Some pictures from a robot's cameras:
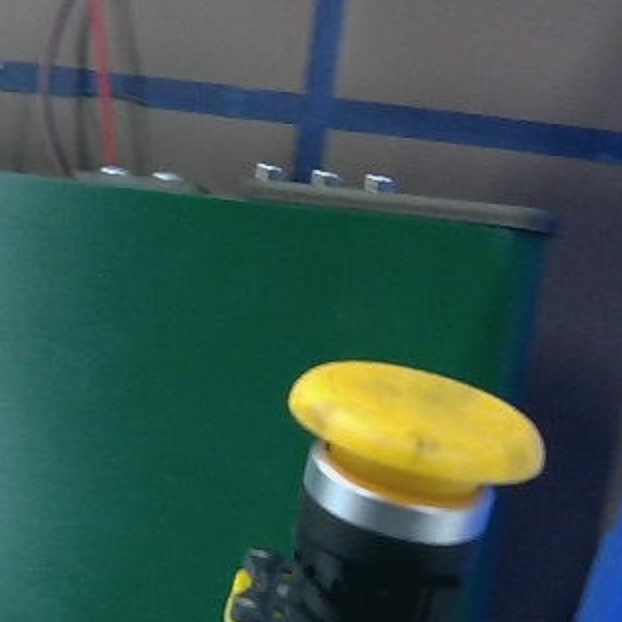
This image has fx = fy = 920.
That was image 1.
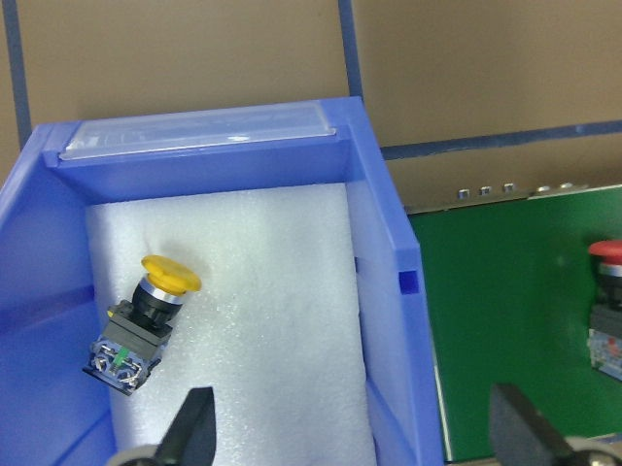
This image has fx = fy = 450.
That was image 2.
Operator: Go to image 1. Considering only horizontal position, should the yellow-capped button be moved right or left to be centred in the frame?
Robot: Left.
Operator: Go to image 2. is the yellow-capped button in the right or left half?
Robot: Left.
